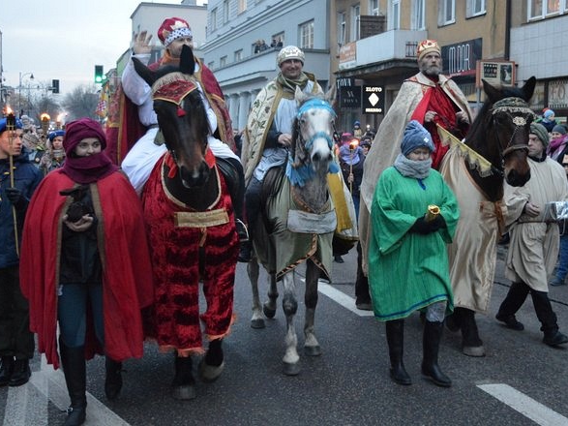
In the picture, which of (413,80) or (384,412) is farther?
(413,80)

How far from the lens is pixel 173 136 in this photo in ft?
14.6

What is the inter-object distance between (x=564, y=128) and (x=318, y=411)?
938cm

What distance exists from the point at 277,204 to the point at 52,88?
38436 millimetres

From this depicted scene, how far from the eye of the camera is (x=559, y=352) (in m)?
6.10

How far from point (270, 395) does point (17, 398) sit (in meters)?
1.83

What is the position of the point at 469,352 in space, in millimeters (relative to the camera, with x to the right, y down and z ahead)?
(1617, 1217, 5961)

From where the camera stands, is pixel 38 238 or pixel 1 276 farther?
pixel 1 276

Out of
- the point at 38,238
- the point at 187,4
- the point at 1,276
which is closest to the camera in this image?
the point at 38,238

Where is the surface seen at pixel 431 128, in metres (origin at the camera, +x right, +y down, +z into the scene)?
(1.41, -0.81, 6.58)

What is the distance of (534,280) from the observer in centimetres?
630

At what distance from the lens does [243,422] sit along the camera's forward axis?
4.55m

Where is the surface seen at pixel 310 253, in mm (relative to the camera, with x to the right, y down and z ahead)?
(216, 331, 5649)

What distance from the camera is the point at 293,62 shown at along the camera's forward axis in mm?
6246

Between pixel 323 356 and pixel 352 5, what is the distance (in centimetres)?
2473

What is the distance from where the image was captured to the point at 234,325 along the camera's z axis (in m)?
6.92

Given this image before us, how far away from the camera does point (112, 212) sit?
4466mm

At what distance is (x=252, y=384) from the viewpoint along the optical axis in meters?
5.26

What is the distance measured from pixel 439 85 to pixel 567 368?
115 inches

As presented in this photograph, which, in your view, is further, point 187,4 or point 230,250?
point 187,4

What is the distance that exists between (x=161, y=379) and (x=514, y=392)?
8.84 ft

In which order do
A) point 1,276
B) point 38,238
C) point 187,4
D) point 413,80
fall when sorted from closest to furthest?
point 38,238 < point 1,276 < point 413,80 < point 187,4

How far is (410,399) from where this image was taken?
4.96m
